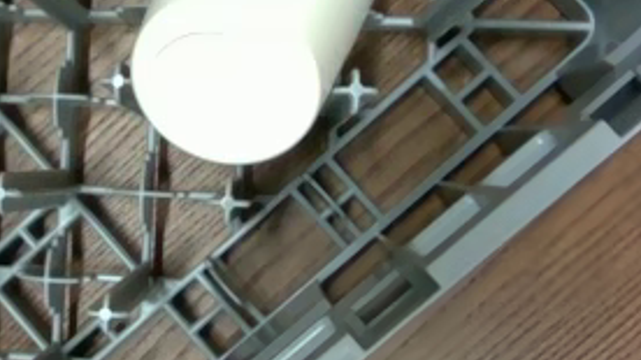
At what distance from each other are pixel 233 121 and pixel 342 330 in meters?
0.073

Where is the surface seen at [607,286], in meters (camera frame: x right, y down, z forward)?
(0.117, 0.045, 0.344)

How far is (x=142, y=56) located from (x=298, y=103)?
0.047 metres

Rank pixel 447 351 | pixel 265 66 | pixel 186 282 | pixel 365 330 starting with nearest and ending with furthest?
pixel 265 66
pixel 365 330
pixel 186 282
pixel 447 351

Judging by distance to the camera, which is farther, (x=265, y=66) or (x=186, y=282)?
(x=186, y=282)

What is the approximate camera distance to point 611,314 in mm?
345

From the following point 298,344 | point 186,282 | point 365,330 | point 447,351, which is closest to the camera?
point 365,330

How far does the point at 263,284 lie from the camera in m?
0.327

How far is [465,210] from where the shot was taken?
0.270 metres

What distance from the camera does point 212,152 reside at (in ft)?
0.757

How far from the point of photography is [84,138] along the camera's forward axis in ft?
1.052

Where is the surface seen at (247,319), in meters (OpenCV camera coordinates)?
(-0.032, 0.059, 0.319)

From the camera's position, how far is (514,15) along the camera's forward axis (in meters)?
0.332

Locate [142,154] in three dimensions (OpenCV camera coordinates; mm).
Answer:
(-78, -11, 323)

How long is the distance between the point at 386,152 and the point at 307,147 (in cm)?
3.4

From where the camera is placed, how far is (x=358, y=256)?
32.2cm

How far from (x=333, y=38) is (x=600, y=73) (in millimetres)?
107

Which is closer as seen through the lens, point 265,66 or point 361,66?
point 265,66

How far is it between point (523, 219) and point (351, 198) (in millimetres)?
98

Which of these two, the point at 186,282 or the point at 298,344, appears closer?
the point at 298,344

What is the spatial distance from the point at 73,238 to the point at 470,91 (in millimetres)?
178

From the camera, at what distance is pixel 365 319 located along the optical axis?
25.0cm

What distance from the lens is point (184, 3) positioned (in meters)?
0.209
